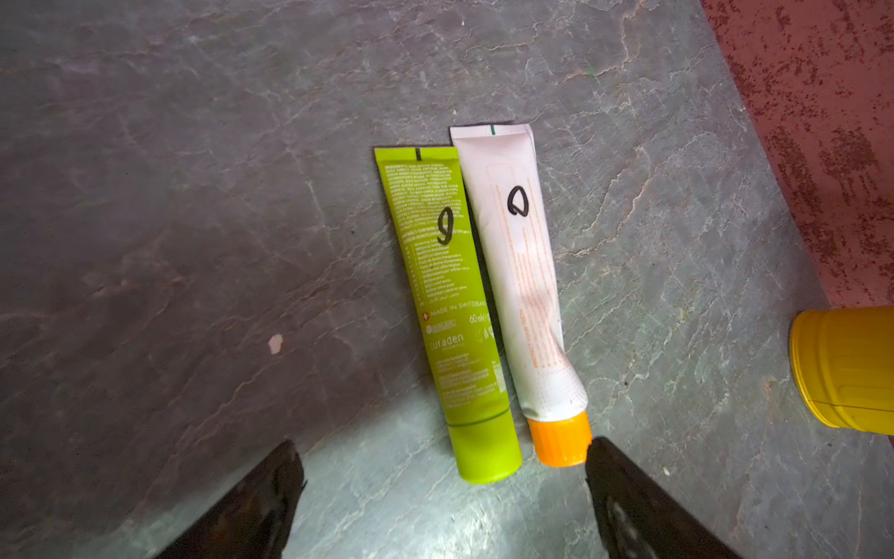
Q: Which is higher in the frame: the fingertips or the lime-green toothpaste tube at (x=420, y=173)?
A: In the frame, the lime-green toothpaste tube at (x=420, y=173) appears higher than the fingertips.
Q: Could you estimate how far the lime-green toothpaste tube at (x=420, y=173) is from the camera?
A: The depth of the lime-green toothpaste tube is 0.163 m.
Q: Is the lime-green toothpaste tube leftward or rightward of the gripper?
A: In the photo, the lime-green toothpaste tube is found to the left of the gripper.
